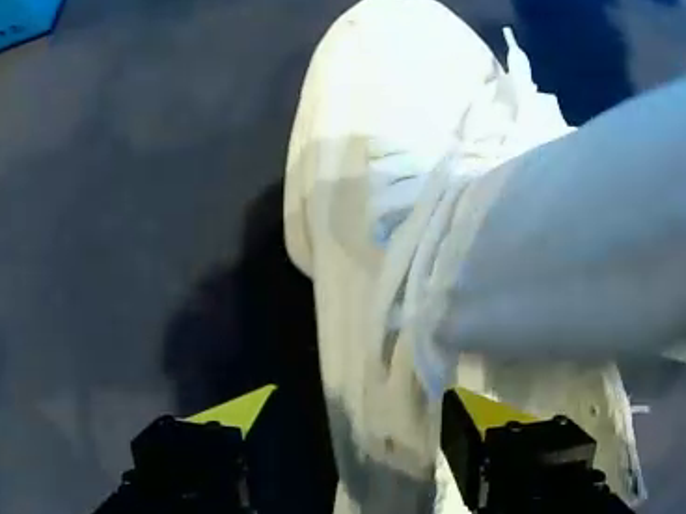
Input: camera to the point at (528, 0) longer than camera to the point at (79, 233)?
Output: Yes.
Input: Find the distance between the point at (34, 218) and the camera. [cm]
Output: Roughly 16.9 centimetres.
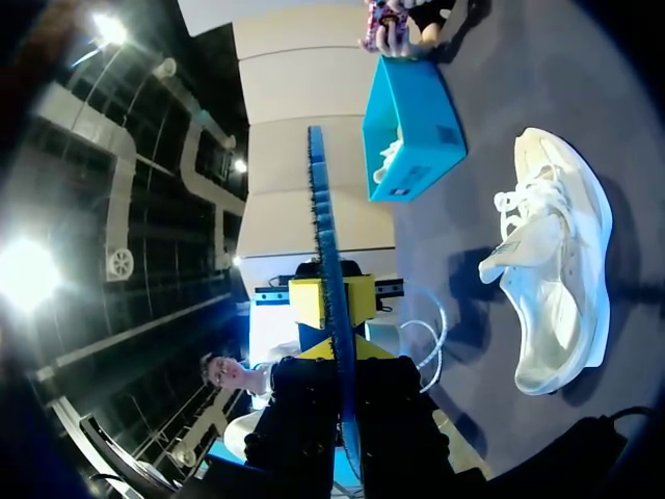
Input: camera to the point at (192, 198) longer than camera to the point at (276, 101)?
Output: Yes.
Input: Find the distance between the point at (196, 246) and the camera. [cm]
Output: Roughly 442.9 centimetres.
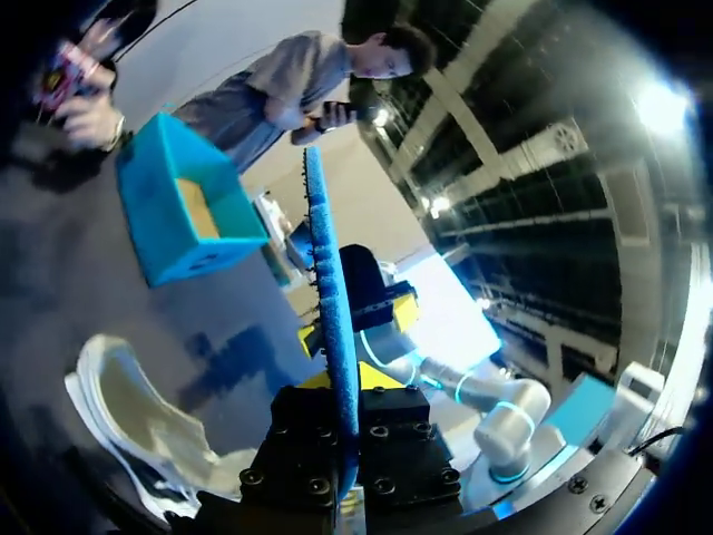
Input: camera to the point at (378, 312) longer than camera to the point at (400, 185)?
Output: No.
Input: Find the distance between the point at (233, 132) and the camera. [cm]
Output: Roughly 53.6 centimetres.
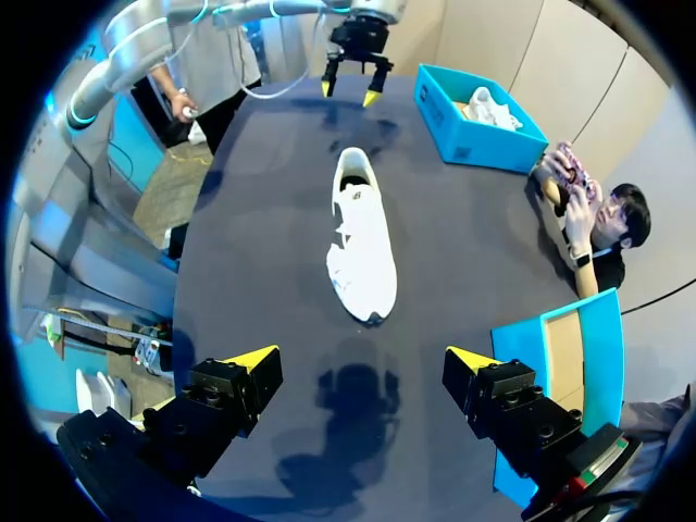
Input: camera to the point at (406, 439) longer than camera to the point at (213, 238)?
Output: No.
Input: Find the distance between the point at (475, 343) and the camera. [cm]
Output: Roughly 36.4 centimetres.
